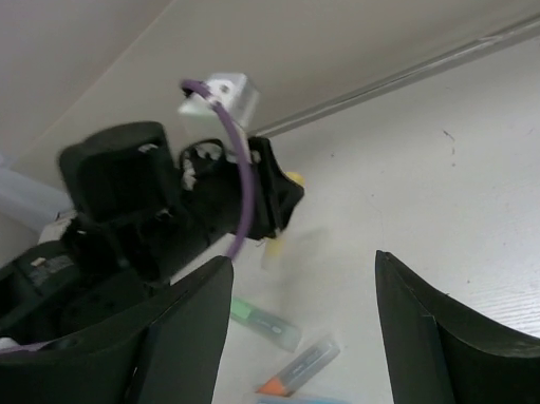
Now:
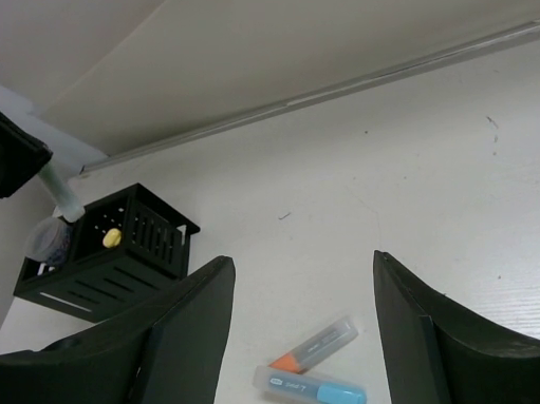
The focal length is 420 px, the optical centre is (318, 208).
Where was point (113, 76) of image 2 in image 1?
[83, 121]
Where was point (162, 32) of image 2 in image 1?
[128, 76]
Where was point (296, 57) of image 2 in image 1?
[260, 89]
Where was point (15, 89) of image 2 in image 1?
out of view
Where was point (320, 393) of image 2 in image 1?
out of view
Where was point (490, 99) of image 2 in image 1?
[445, 114]
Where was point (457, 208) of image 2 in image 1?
[423, 219]
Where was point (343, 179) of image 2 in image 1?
[315, 202]
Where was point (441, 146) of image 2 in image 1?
[403, 162]
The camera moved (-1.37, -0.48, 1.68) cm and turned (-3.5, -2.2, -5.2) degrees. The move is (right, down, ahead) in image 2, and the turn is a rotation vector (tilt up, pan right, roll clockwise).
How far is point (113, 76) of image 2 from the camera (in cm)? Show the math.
Match in image 1: (83, 121)
Lens distortion: small
With the camera's turn undone = (83, 121) rotated by (3.5, 2.2, 5.2) degrees = (110, 76)
Shift in x = 110 − 113 = -3 px, too small to triangulate
Depth ≈ 71.3 cm
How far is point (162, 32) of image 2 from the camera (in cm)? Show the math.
Match in image 1: (128, 76)
Lens distortion: small
With the camera's turn undone = (128, 76) rotated by (3.5, 2.2, 5.2) degrees = (157, 33)
Shift in x = 157 − 162 = -5 px, too small to triangulate
Depth ≈ 61.6 cm
